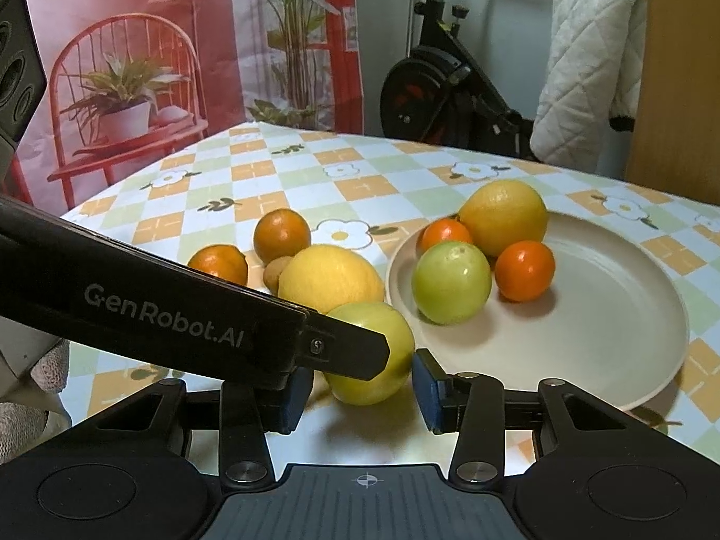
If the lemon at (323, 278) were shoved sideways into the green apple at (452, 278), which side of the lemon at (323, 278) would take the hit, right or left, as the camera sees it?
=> Right.
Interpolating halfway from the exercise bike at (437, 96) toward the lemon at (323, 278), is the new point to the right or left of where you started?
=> Left.
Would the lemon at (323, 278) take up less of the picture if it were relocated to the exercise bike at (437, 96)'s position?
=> Yes.
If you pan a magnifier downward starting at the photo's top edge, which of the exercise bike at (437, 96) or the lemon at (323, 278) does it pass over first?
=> The exercise bike.
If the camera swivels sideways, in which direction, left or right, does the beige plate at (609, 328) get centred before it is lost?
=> Right.
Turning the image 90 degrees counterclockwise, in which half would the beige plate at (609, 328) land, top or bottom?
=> Top.
